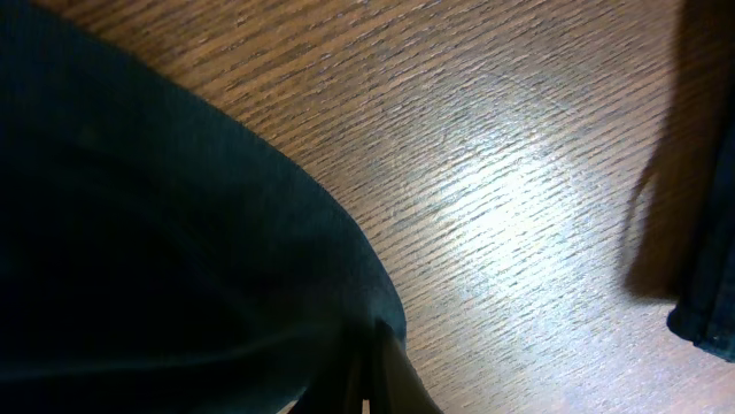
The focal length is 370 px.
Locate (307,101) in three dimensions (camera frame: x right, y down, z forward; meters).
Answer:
(-0.012, -0.022, 0.080)

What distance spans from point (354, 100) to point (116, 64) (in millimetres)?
47

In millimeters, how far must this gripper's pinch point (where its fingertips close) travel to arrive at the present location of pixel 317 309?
15

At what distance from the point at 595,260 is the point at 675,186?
3.3 cm

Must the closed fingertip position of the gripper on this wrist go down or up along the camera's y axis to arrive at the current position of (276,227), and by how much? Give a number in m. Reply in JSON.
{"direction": "up", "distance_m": 0.030}

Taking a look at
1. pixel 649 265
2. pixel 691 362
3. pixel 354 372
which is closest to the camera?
pixel 354 372

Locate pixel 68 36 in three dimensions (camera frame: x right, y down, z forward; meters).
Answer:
(-0.054, -0.031, 0.067)

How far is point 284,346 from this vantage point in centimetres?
10.3

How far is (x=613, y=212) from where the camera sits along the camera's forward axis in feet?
0.37

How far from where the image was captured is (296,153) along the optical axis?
3.31 inches

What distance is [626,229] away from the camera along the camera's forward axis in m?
0.12

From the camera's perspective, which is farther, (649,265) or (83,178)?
(649,265)

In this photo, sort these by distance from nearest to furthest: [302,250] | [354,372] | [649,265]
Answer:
[354,372], [302,250], [649,265]

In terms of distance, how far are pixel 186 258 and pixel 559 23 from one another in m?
0.10

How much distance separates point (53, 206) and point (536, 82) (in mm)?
113

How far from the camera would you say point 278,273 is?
94mm

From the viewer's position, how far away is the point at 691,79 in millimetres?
101

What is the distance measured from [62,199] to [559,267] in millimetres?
131

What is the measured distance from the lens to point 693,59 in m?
0.10

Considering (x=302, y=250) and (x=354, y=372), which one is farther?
(x=302, y=250)

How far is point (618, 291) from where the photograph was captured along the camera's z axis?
12.5 cm

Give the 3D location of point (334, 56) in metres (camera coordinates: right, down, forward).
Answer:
(-0.006, -0.031, 0.078)

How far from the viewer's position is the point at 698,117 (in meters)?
0.11

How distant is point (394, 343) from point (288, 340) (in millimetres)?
37

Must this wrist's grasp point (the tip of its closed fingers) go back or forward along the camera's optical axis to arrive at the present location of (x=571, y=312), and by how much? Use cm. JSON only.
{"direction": "forward", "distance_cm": 2.9}

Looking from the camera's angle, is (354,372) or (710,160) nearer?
(354,372)

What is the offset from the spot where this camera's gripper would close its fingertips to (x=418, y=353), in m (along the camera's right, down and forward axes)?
(0.017, 0.011, 0.020)
